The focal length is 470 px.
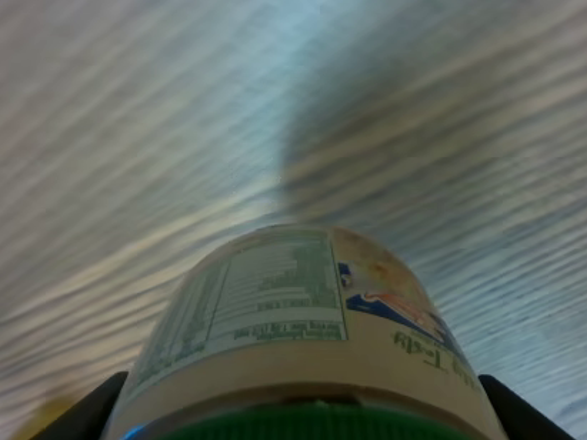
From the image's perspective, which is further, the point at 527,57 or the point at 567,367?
the point at 567,367

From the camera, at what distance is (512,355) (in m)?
0.200

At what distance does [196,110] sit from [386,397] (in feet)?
0.488

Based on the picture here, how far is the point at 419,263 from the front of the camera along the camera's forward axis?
0.628 feet

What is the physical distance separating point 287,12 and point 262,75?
0.94 inches

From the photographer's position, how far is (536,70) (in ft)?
0.532

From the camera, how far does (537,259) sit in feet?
0.603

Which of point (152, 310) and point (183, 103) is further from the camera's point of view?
point (152, 310)

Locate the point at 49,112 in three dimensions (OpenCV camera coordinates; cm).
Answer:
(-9.8, -4.3, 19.2)

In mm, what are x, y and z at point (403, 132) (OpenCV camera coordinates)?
(42, -33, 175)

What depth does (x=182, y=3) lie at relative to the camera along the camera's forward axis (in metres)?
0.171

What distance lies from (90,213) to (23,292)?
2.25 inches

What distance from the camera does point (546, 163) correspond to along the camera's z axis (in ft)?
0.563

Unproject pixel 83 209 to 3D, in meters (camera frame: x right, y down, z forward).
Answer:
(-0.090, -0.005, 0.204)

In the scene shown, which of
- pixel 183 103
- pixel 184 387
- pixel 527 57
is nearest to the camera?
pixel 184 387

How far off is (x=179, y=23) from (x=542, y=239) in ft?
0.536

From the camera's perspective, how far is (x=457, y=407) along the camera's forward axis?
0.209 ft

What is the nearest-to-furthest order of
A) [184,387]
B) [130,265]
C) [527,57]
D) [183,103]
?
[184,387]
[527,57]
[183,103]
[130,265]

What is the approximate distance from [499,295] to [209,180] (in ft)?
0.428

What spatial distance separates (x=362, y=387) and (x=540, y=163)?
147 mm

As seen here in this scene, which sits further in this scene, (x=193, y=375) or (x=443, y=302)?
(x=443, y=302)

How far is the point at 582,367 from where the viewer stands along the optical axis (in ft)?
0.647

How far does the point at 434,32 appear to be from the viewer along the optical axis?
16.3 centimetres
